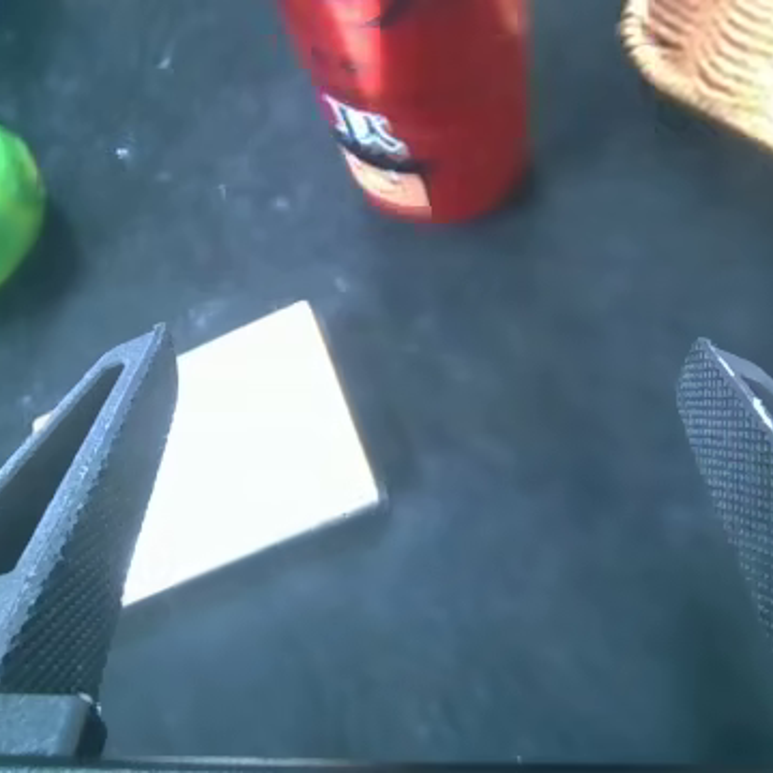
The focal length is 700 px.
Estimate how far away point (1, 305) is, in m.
0.250
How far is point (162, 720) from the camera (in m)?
0.208
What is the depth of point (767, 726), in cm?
17.7
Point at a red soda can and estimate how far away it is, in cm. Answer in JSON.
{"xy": [415, 63], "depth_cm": 15.2}
